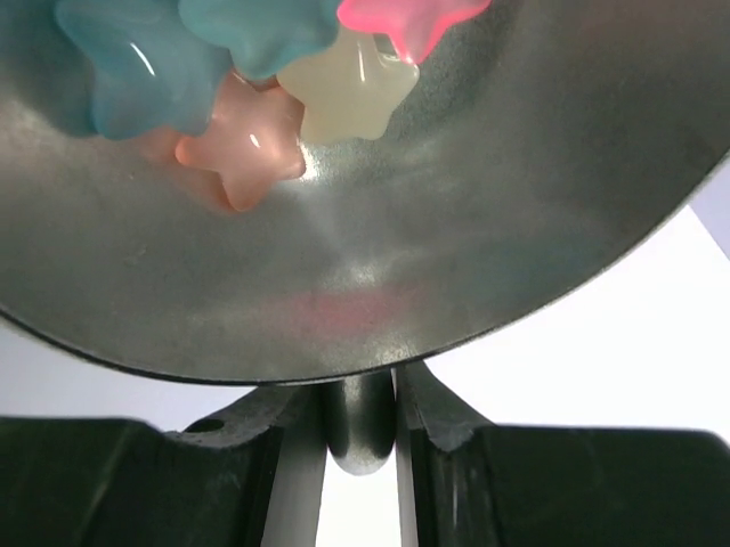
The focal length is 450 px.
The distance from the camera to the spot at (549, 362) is 44.6 cm.
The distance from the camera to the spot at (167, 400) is 36.5 cm.
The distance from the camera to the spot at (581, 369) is 45.1 cm.
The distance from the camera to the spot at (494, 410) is 42.0 cm.
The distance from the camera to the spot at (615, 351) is 46.5 cm.
